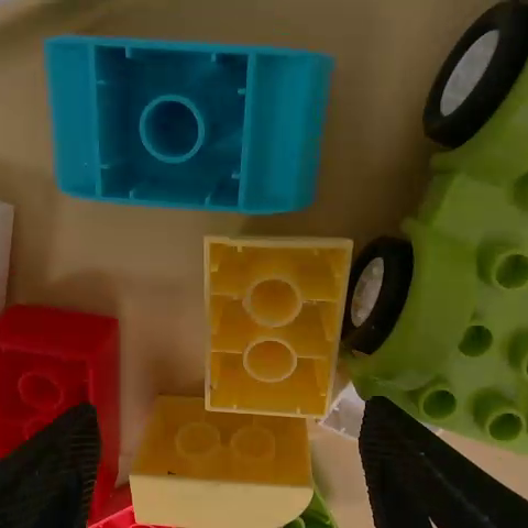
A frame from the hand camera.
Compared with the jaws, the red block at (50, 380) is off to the left.
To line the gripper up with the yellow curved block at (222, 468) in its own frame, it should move 0.2cm left and 2.8cm down.
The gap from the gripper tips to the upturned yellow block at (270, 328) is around 2.4cm.
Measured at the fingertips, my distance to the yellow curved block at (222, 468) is 3.0cm.
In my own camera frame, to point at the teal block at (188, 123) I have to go up.
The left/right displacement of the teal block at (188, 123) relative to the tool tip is 0.9cm left.
